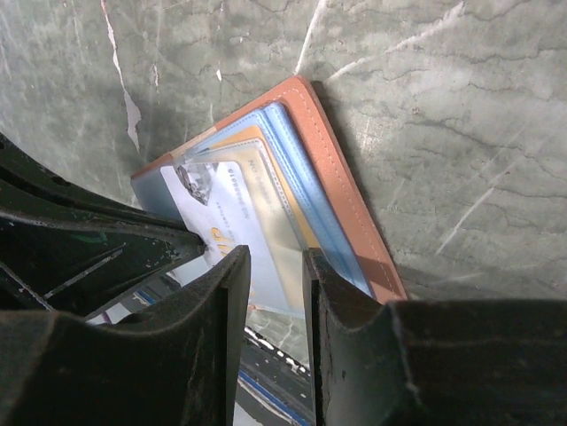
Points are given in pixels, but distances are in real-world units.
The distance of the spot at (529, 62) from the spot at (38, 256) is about 21.4 centimeters.
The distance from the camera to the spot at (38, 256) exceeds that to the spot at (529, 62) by 8.9 centimeters.
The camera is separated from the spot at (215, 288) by 9.6 centimeters.
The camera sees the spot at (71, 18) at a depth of 20.5 centimeters.
